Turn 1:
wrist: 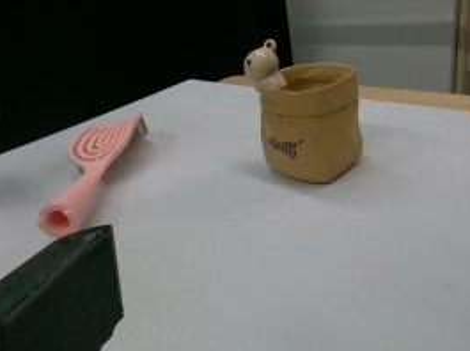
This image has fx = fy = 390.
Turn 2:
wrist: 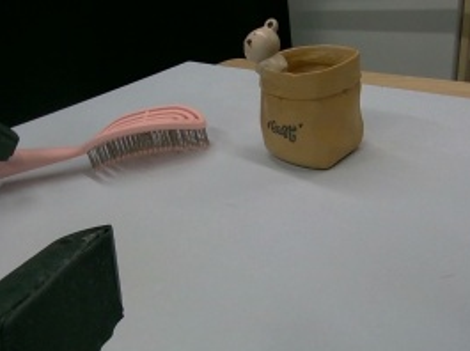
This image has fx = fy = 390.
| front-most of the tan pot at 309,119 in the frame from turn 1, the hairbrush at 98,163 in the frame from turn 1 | tan pot |
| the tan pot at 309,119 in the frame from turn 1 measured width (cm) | 7.7 |
